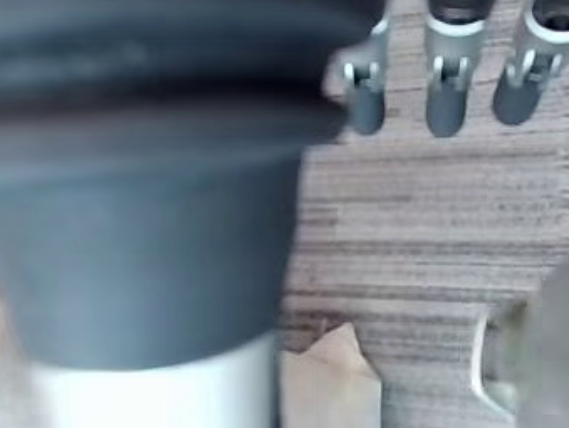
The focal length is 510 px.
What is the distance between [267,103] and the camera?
6.2 cm

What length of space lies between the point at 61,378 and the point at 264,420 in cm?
3.3

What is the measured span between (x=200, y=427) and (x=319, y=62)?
0.193 feet

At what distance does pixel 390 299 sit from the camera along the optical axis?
0.561m

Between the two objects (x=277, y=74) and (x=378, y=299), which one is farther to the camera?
(x=378, y=299)

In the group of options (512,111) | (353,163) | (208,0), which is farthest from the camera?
(353,163)

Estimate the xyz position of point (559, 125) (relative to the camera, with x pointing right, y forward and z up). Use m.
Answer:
(0.297, 0.514, 0.098)

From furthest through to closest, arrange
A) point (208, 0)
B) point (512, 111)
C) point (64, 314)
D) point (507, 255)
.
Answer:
point (507, 255) > point (512, 111) > point (64, 314) > point (208, 0)

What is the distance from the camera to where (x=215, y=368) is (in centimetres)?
8.1

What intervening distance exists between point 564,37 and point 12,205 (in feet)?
0.407

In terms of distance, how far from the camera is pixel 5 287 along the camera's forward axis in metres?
0.080

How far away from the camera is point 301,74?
67mm

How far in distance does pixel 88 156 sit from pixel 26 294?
2.8cm

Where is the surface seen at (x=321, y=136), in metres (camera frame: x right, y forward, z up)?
(0.005, 0.068, 0.010)

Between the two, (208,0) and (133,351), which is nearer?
(208,0)

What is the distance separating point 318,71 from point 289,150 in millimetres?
11

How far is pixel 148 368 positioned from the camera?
0.261 feet

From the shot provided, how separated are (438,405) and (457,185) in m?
0.244

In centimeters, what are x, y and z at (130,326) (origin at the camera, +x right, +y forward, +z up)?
(-2.2, 7.7, -1.7)

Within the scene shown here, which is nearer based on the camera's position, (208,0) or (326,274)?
(208,0)

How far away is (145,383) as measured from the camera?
8.0cm

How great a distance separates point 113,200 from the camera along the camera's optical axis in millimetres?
69

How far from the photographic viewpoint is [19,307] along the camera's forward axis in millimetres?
80
